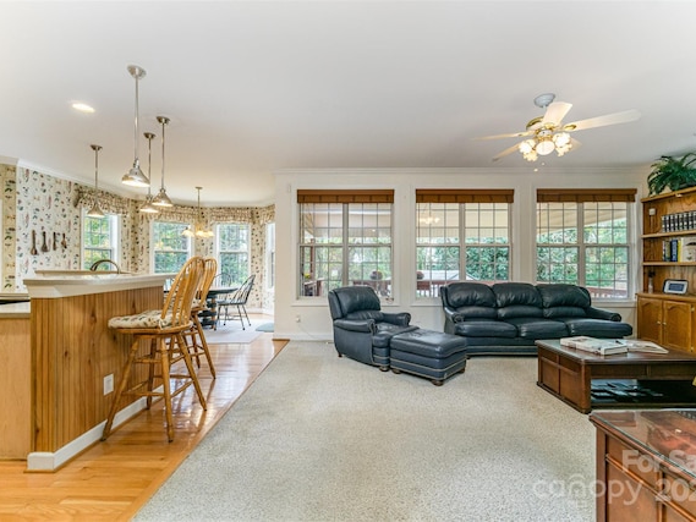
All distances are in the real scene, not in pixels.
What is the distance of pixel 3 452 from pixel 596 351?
13.9ft

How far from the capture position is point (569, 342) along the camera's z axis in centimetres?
305

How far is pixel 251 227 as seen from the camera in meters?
8.12

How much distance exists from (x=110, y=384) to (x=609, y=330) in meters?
5.07

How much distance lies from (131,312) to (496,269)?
487 centimetres

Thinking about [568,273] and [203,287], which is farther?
[568,273]

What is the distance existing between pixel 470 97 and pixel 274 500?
3233 millimetres

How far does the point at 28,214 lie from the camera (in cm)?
511

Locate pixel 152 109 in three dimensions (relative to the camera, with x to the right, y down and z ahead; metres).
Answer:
(-1.84, -1.43, 3.23)

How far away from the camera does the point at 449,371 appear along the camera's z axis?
3.37 m

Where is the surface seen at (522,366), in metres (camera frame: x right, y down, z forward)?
(2.05, 1.23, 3.89)

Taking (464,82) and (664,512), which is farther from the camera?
(464,82)

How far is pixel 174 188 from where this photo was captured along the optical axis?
6.75m

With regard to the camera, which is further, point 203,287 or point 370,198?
point 370,198

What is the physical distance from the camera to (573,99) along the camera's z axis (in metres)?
2.92

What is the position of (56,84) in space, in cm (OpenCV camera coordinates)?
(-236, -143, 281)

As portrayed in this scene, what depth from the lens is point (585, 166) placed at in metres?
5.09

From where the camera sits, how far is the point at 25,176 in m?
5.04

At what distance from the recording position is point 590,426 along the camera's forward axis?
7.91ft

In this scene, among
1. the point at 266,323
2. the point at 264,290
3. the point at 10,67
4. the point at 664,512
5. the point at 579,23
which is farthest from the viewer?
the point at 264,290

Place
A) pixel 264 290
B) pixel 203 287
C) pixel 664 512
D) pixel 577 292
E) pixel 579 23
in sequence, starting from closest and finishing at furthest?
pixel 664 512
pixel 579 23
pixel 203 287
pixel 577 292
pixel 264 290

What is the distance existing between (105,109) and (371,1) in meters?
2.77

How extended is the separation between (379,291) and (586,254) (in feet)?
10.9
